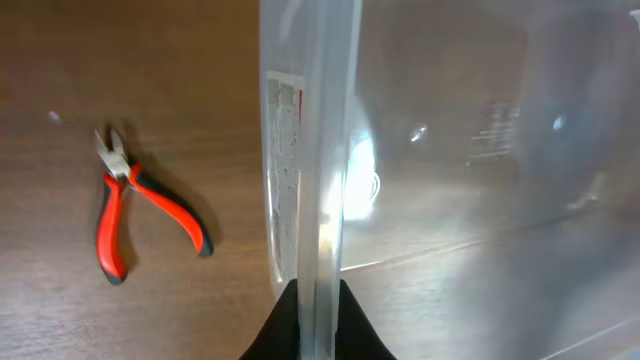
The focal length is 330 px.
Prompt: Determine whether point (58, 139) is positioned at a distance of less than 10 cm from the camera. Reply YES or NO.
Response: NO.

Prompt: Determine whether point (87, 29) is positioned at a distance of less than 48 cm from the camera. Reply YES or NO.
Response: YES.

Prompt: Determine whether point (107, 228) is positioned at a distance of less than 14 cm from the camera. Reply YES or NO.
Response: NO.

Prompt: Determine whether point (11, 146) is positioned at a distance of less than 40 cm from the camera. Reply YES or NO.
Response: YES.

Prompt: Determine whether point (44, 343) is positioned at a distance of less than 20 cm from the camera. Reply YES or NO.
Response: NO.

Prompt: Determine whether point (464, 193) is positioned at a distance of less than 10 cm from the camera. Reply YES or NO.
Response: NO.

